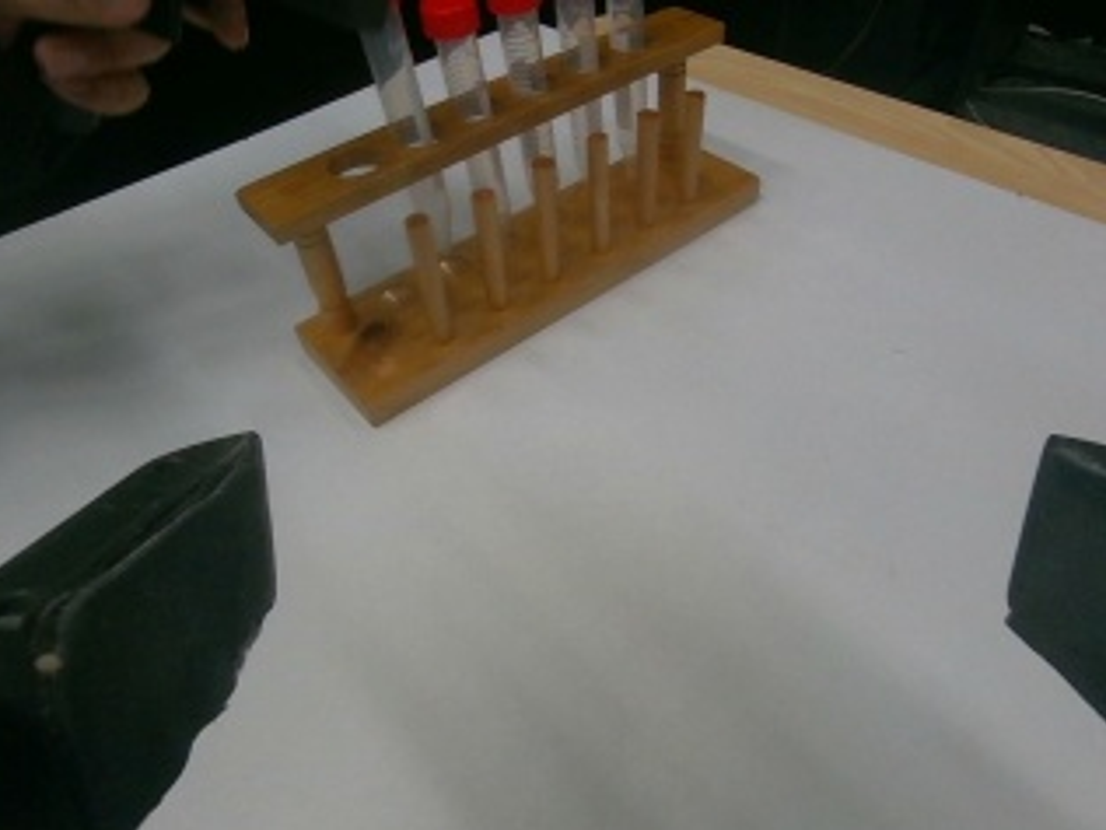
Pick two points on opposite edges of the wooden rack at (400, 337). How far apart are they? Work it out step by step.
True size: about 19.3 cm
Opposite edges: (319, 301), (701, 135)
Size in the image = sqrt((701 - 319)^2 + (301 - 135)^2) = 417 px
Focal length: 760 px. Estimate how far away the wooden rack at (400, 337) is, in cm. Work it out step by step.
Depth = focal length * true size / size in the image = 760 * 19.3 / 417 = 35.2 cm
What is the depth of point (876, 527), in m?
0.268
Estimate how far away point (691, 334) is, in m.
0.342
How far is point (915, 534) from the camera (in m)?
0.264
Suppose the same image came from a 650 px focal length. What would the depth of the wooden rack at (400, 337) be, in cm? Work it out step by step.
Depth = focal length * true size / size in the image = 650 * 19.3 / 417 = 30.1 cm
